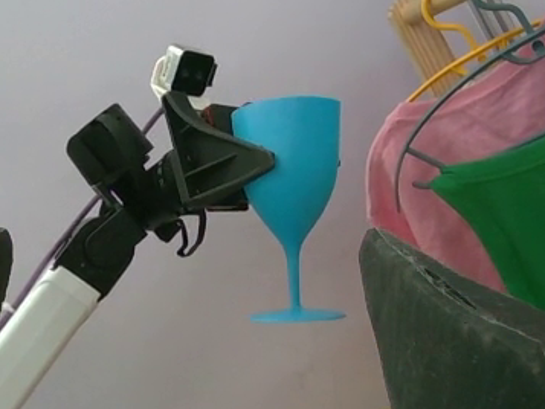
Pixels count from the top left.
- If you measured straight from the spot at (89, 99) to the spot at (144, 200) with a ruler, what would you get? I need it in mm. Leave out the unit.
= 321
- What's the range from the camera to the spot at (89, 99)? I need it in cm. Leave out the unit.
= 81.3
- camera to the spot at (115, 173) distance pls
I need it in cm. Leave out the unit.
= 54.8
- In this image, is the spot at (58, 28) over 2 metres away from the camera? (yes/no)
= No.
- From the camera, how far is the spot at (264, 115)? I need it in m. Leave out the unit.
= 0.450
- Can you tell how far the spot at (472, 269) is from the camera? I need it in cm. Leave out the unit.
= 73.3
